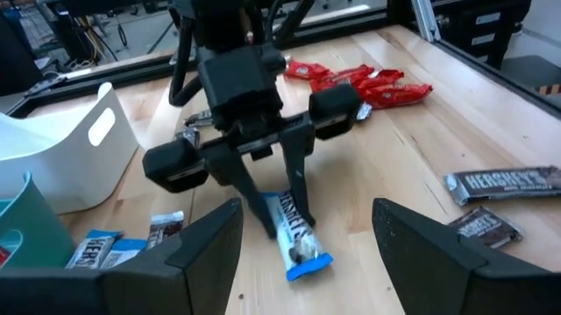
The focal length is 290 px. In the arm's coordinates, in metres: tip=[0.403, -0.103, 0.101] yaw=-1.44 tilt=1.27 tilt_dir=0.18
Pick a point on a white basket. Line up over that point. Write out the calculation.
White basket: at (73, 145)
Spot straight below the gripper: below the picture
Gap right in the picture ≈ -0.210 m
Gap up in the picture ≈ 0.138 m
Picture right, in the arm's axes = (cos(yaw), sin(yaw)) = (cos(-1.44), sin(-1.44)) = (0.130, -0.991)
Picture up, in the arm's axes = (-sin(yaw), cos(yaw)) = (0.991, 0.130)
Move = gap right × picture right + gap up × picture up = -0.210 × (0.130, -0.991) + 0.138 × (0.991, 0.130) = (0.109, 0.226) m
New position = tip + move = (0.403, -0.103) + (0.109, 0.226) = (0.512, 0.123) m
Distance to move = √(0.109² + 0.226²) = 0.251 m
Lined up before the move (within 0.02 m)? 0.251 ≥ 0.02, so no
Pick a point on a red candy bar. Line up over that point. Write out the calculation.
Red candy bar: at (310, 71)
Spot straight below the gripper: below the picture
Gap right in the picture ≈ 0.020 m
Gap up in the picture ≈ 0.333 m
Picture right, in the arm's axes = (cos(yaw), sin(yaw)) = (cos(-1.44), sin(-1.44)) = (0.130, -0.991)
Picture up, in the arm's axes = (-sin(yaw), cos(yaw)) = (0.991, 0.130)
Move = gap right × picture right + gap up × picture up = 0.020 × (0.130, -0.991) + 0.333 × (0.991, 0.130) = (0.333, 0.023) m
New position = tip + move = (0.403, -0.103) + (0.333, 0.023) = (0.736, -0.080) m
Distance to move = √(0.333² + 0.023²) = 0.334 m
Lined up before the move (within 0.02 m)? 0.334 ≥ 0.02, so no
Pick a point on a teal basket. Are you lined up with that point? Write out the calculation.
Teal basket: at (36, 239)
Spot straight below the gripper: below the picture
Gap right in the picture ≈ -0.205 m
Gap up in the picture ≈ 0.054 m
Picture right, in the arm's axes = (cos(yaw), sin(yaw)) = (cos(-1.44), sin(-1.44)) = (0.130, -0.991)
Picture up, in the arm's axes = (-sin(yaw), cos(yaw)) = (0.991, 0.130)
Move = gap right × picture right + gap up × picture up = -0.205 × (0.130, -0.991) + 0.054 × (0.991, 0.130) = (0.027, 0.210) m
New position = tip + move = (0.403, -0.103) + (0.027, 0.210) = (0.430, 0.107) m
Distance to move = √(0.027² + 0.210²) = 0.212 m
Lined up (within 0.02 m)? 0.212 ≥ 0.02, so no
